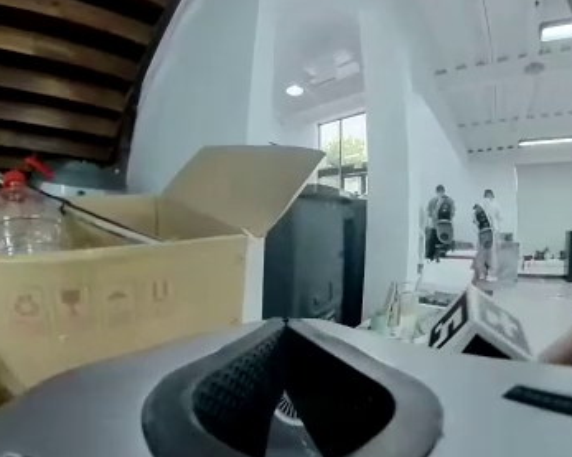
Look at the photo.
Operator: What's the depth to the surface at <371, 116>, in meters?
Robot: 1.366 meters
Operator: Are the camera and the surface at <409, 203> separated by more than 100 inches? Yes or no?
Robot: no
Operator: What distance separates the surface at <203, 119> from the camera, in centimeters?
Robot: 97.6 centimeters
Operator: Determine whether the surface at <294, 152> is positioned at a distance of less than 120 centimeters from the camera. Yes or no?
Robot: yes
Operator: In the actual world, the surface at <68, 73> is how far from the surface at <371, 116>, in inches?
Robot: 83.7 inches
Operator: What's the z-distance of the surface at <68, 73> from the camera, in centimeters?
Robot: 121.3 centimeters
